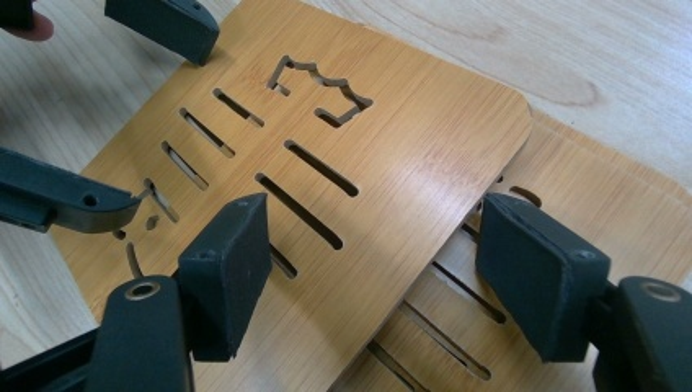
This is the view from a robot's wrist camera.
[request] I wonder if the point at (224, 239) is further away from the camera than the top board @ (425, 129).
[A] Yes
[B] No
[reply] B
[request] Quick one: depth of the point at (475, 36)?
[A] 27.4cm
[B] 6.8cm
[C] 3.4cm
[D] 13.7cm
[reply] D
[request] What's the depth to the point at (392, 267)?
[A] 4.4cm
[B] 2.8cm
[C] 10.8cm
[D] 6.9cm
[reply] C
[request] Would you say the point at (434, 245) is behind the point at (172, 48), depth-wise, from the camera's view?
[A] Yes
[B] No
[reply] B
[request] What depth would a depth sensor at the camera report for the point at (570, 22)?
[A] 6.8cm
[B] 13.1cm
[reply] B
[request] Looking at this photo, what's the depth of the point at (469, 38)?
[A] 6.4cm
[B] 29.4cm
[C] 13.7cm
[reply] C
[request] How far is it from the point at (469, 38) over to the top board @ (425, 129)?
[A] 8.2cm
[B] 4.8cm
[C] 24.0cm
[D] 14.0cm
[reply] B
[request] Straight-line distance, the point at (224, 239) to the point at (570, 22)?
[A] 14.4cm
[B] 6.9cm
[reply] A
